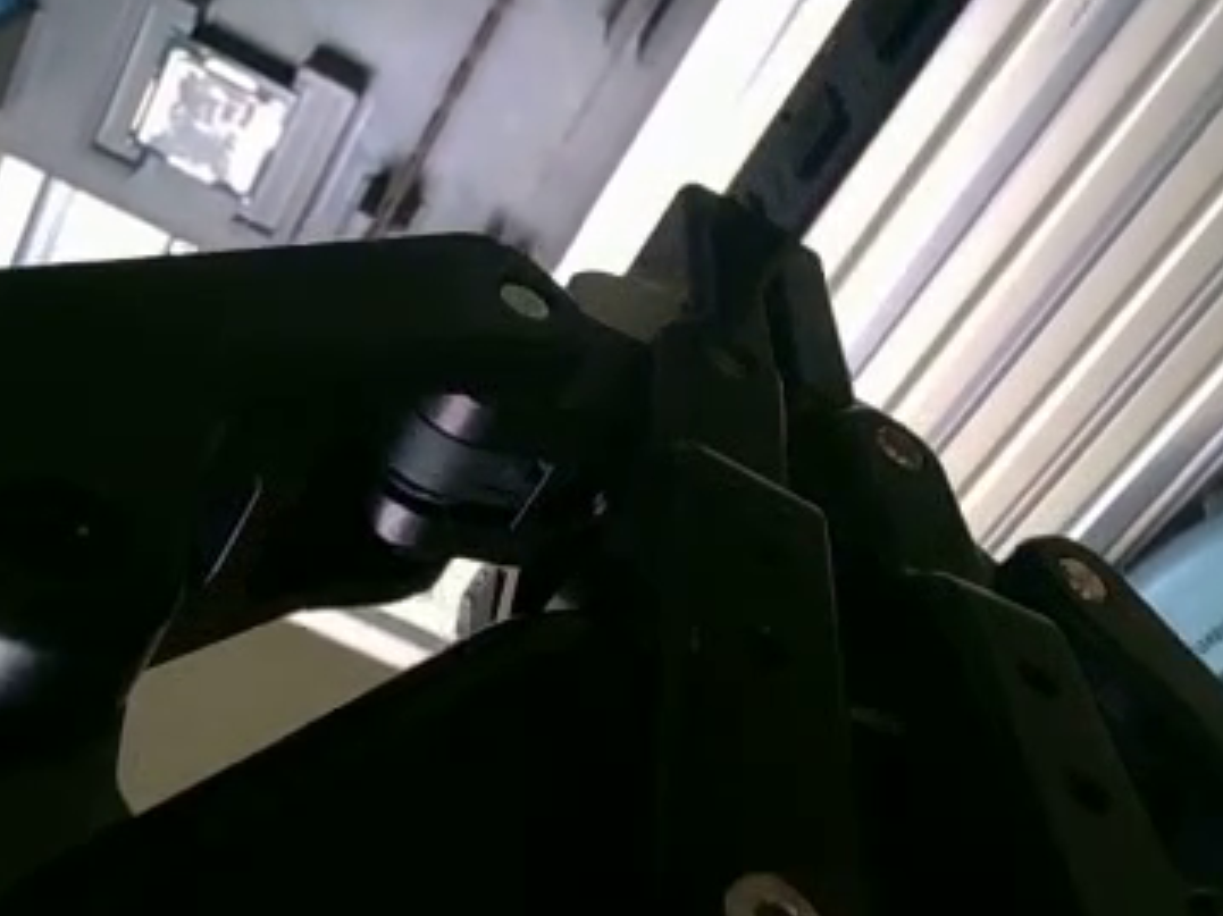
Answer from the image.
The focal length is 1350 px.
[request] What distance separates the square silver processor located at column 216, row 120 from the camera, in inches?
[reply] 14.5 in or so.
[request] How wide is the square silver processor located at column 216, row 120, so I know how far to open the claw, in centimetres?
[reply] Roughly 3.6 cm.
